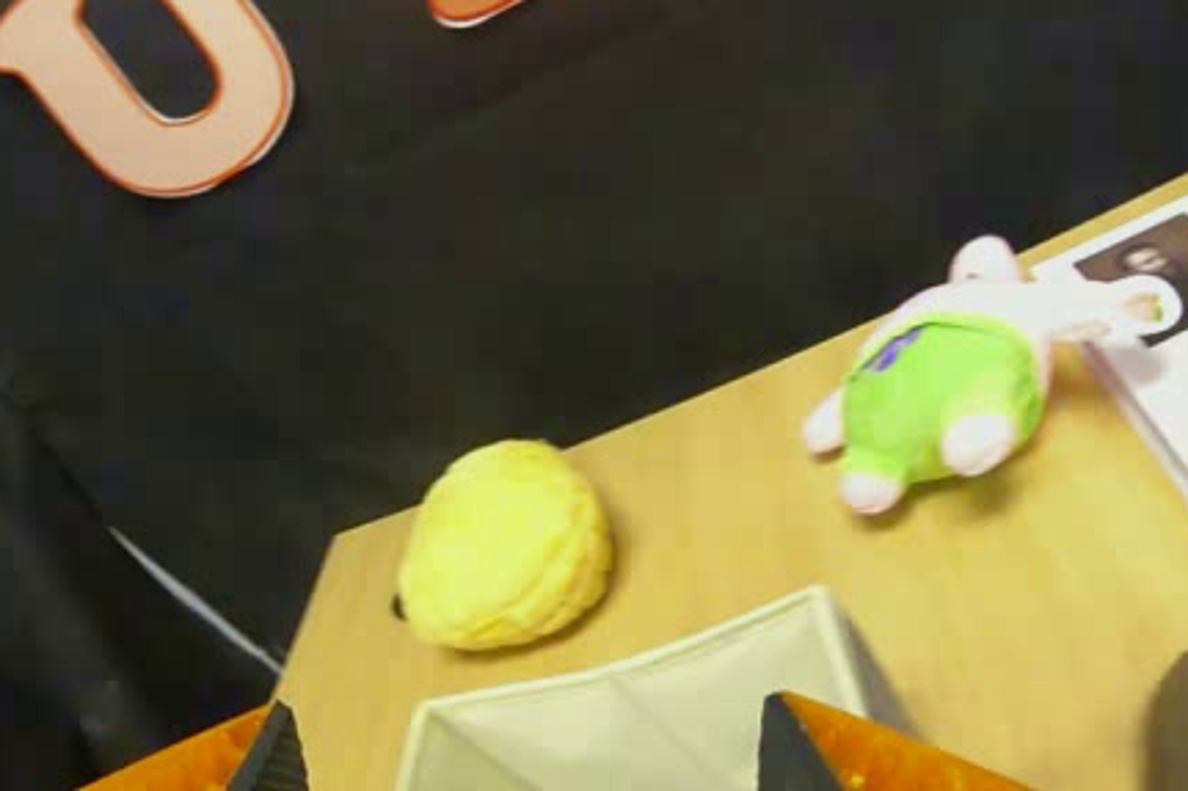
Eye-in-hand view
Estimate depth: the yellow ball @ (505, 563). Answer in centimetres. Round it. Maybe 58 centimetres.
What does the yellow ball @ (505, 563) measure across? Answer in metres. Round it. Probably around 0.14 metres.
